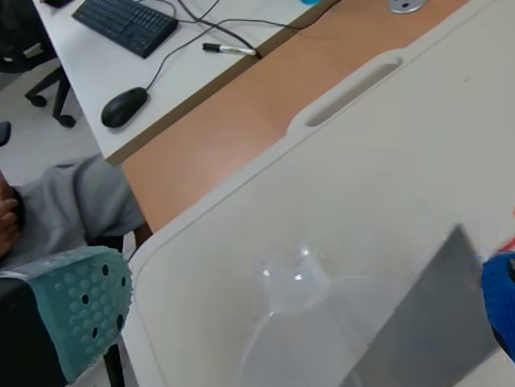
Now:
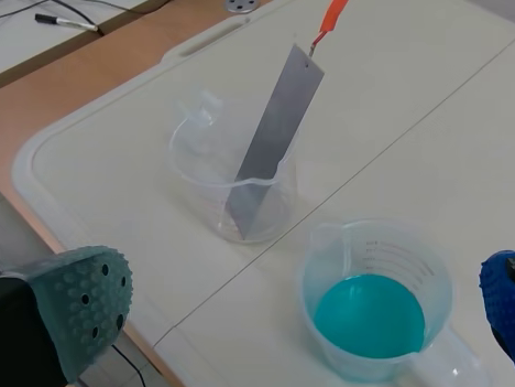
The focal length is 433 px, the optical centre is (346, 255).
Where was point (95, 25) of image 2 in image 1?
[253, 49]
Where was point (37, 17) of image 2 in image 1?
[205, 46]
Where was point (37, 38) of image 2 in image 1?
[203, 69]
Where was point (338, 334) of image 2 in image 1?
out of view
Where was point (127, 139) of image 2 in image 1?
[234, 256]
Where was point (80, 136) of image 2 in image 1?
[186, 247]
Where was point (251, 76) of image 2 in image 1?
[398, 156]
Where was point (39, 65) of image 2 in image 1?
[202, 98]
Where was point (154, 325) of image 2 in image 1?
out of view
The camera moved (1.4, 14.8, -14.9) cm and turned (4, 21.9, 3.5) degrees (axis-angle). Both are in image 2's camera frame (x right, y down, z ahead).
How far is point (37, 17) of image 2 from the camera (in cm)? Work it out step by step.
Same point in image 1: (205, 46)
Lens distortion: too large to triangulate
Depth ≈ 87.2 cm
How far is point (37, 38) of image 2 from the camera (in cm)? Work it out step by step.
Same point in image 1: (203, 69)
Lens distortion: too large to triangulate
Depth ≈ 84.6 cm
